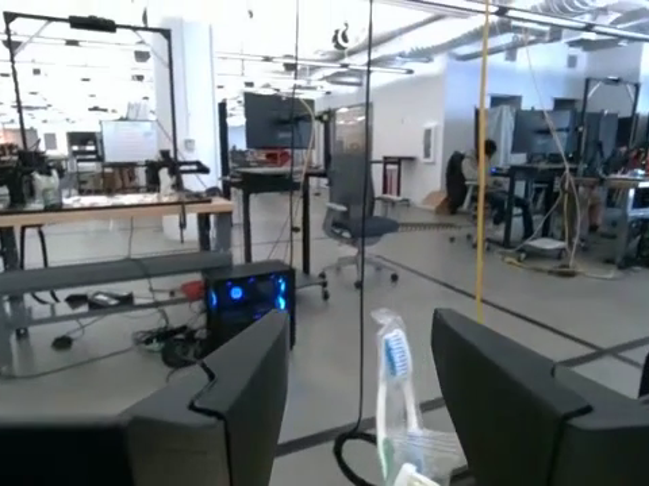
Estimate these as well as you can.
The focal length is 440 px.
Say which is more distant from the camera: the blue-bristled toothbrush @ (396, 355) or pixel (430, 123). pixel (430, 123)
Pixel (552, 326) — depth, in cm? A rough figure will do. approx. 280 centimetres
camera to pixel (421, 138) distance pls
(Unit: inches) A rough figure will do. approx. 233 inches
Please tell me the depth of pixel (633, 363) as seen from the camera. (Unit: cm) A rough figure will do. approx. 234 centimetres
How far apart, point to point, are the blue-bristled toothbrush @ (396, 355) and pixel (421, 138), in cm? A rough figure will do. approx. 596 centimetres
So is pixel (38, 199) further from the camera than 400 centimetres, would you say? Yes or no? no
